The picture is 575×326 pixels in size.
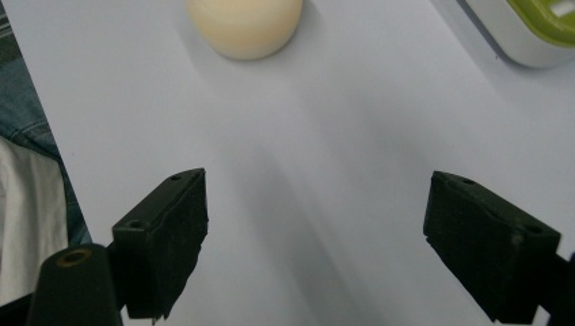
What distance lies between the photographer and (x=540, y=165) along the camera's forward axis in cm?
16.3

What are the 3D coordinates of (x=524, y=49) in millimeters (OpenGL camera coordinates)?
(134, 64, -166)

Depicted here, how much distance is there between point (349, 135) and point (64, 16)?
204 millimetres

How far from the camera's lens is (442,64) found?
0.179 metres

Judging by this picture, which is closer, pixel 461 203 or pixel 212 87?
pixel 461 203

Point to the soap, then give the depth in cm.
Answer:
[244, 25], 15.2 cm

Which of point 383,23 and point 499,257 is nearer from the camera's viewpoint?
point 499,257

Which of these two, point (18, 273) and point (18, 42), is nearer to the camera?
point (18, 42)

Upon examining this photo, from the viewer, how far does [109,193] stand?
0.166 m

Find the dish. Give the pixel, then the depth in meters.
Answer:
[543, 27], 0.151 meters

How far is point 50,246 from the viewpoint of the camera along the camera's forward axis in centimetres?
25.0

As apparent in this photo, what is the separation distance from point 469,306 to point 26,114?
394mm

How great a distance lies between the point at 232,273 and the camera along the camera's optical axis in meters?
0.154

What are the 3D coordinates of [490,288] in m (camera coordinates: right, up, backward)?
(0.047, -0.029, -0.068)

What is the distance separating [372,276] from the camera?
0.497 feet

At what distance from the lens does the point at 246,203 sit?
162mm

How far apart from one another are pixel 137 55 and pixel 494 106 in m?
0.221

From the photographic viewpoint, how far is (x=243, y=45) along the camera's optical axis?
16.3cm

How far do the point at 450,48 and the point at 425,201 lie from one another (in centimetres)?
9.8
